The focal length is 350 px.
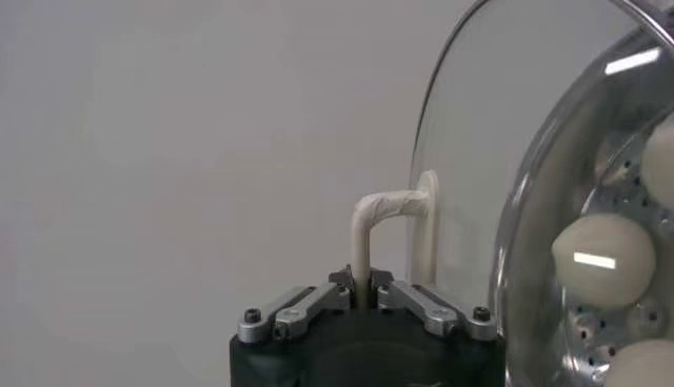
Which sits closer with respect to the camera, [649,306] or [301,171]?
[649,306]

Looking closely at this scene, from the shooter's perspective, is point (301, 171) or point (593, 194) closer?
point (593, 194)

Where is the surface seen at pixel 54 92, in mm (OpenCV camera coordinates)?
(-428, -155, 516)

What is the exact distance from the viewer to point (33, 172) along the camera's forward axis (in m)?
0.512

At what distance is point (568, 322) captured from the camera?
312 mm

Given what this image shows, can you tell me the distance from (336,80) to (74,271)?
0.482 m

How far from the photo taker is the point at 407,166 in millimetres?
518

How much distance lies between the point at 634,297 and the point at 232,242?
18.21 inches

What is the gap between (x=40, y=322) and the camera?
1.661 ft

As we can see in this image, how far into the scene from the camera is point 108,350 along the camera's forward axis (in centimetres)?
51.4

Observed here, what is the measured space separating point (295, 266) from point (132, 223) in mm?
251

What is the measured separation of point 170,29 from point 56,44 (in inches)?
6.92

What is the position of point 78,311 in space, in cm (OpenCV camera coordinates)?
(-38.7, 17.4, 50.9)

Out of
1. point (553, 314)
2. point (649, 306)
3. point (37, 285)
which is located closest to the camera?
point (649, 306)

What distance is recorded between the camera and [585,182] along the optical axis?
305 millimetres

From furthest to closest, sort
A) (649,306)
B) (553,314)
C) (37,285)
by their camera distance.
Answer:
(37,285) > (553,314) > (649,306)

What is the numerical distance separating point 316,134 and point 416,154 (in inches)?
5.97

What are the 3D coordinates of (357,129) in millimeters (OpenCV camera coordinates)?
(28, -97, 517)

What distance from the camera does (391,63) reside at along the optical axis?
1.688ft

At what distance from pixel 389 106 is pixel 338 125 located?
3.16 inches

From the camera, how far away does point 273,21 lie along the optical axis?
1.680ft

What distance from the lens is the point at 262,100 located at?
0.514m
